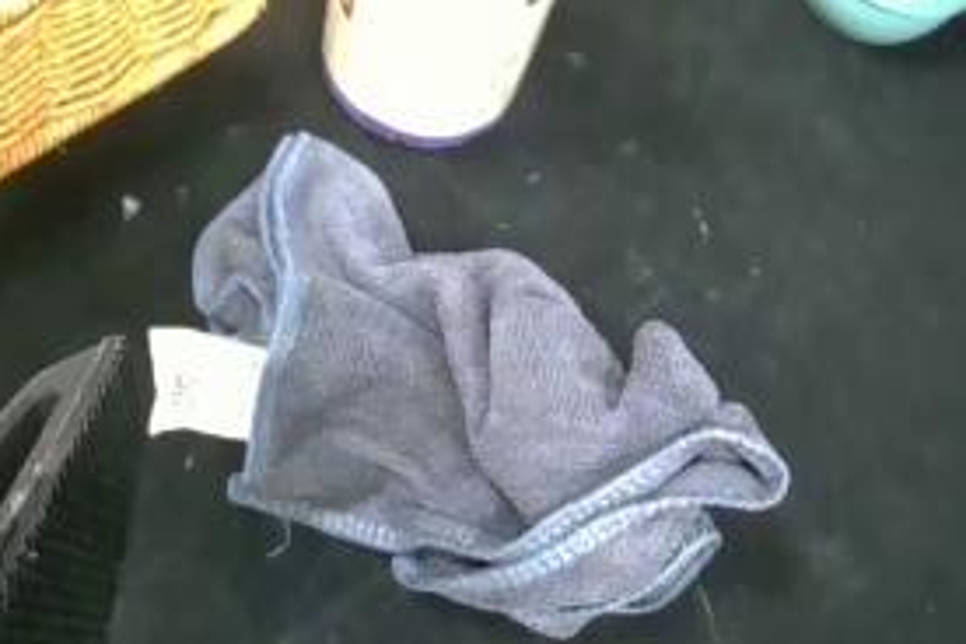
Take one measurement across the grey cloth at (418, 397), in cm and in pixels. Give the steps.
Physical span ≈ 15.6 cm
Opposite edges: (193, 275), (710, 555)
Span in pixels = sqrt((710 - 193)^2 + (555 - 275)^2) = 588 px
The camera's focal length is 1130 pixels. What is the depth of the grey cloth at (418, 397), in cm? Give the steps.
Distance = focal length * physical span / span in pixels = 1130 * 15.6 / 588 = 30.0 cm
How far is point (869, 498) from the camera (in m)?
0.340
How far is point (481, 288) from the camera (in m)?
0.286
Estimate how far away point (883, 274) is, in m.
0.375
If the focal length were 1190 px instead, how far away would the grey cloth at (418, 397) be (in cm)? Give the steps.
Distance = focal length * physical span / span in pixels = 1190 * 15.6 / 588 = 31.6 cm
